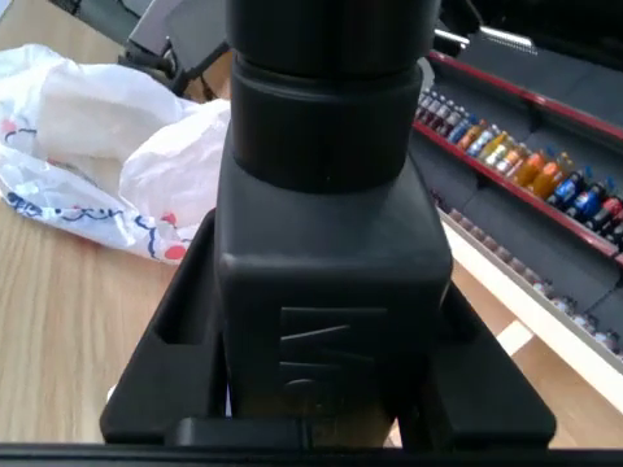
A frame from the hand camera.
Which is at less depth: the spot at pixel <253, 226> or the container at <86, 149>?
spot at pixel <253, 226>
Determine whether the spot at pixel <587, 215> or the spot at pixel <268, 331> is closer to the camera.
spot at pixel <268, 331>
Find the depth of the spot at pixel <454, 113>. [inches] A rough figure will do.
91
